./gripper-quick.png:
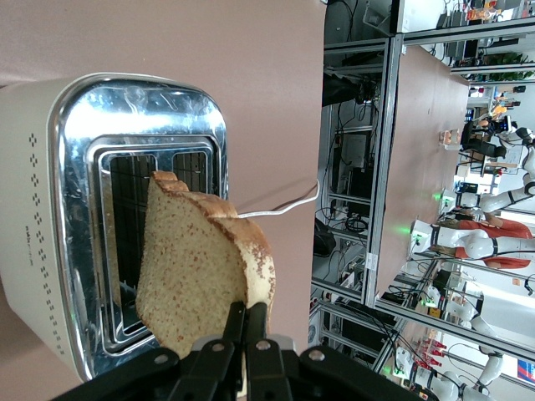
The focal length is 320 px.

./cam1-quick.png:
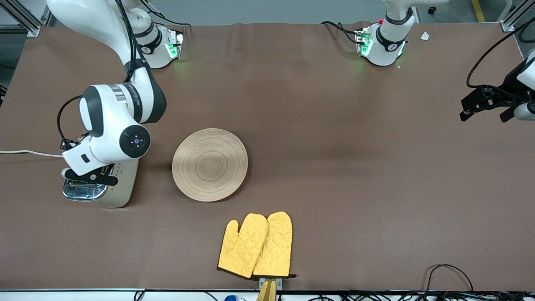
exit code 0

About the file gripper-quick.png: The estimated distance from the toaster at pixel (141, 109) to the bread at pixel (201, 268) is 12.4 centimeters.
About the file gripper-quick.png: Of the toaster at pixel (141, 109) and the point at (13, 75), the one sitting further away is the point at (13, 75).
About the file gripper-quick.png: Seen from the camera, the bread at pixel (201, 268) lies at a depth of 17.4 centimeters.
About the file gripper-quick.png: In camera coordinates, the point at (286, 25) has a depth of 62.5 centimeters.
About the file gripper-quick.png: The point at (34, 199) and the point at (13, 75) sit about 17.1 centimeters from each other.
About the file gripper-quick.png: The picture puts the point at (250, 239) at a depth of 15.9 centimeters.
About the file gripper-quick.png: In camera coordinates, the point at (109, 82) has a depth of 20.7 centimeters.
